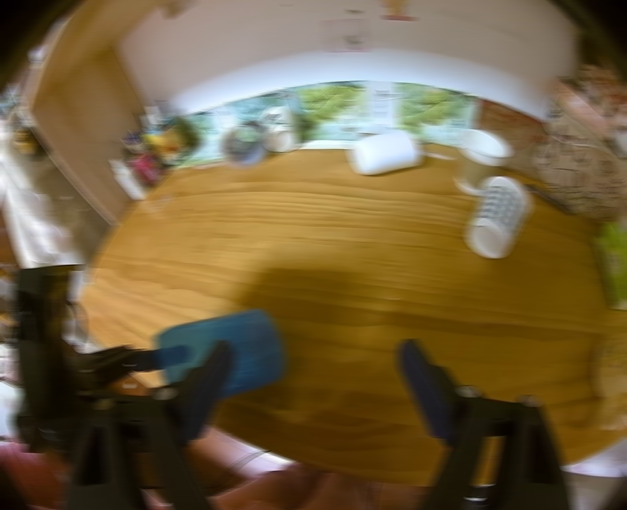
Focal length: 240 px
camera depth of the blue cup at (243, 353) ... 0.171 metres
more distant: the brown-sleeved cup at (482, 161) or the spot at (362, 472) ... the brown-sleeved cup at (482, 161)
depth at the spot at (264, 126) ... 0.398 metres
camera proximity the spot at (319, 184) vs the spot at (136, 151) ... the spot at (319, 184)
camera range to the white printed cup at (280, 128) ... 0.367 metres
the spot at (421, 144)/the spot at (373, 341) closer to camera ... the spot at (373, 341)
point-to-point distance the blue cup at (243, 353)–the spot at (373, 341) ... 0.122 metres
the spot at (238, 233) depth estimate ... 0.329 metres
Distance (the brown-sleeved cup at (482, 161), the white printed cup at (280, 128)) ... 0.328 metres
